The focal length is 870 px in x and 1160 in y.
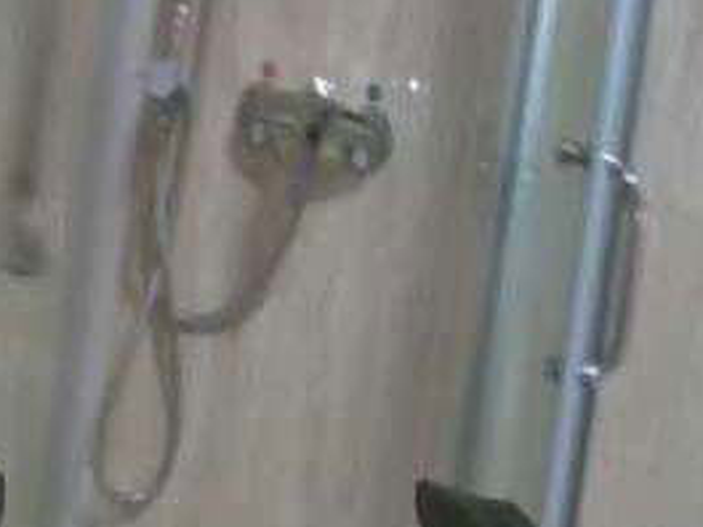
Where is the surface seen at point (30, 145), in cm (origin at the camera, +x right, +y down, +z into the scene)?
(-45.6, -12.7, 118.1)

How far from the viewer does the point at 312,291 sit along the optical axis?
1.22m

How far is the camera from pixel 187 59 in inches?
47.30

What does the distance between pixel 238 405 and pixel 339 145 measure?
0.30m

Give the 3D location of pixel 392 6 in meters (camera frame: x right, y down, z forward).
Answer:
(0.052, -0.270, 1.241)

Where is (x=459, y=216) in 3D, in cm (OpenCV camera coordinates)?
(13.9, -5.0, 124.7)

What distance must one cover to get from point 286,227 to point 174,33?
255 mm

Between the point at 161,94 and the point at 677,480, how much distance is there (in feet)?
2.56

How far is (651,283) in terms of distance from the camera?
1200 millimetres

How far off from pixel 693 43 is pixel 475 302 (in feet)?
1.27

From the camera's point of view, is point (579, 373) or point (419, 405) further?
point (419, 405)

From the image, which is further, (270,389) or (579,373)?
(270,389)

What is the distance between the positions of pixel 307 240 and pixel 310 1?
0.25 m

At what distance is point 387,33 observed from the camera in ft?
4.07

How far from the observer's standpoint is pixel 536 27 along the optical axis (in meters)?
1.24

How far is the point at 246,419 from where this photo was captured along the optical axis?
1.21 m

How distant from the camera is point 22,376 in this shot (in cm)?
117.3

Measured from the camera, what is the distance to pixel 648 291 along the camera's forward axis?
1.19m

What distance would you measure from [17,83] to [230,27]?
12.30 inches

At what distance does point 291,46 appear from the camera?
1.22 metres
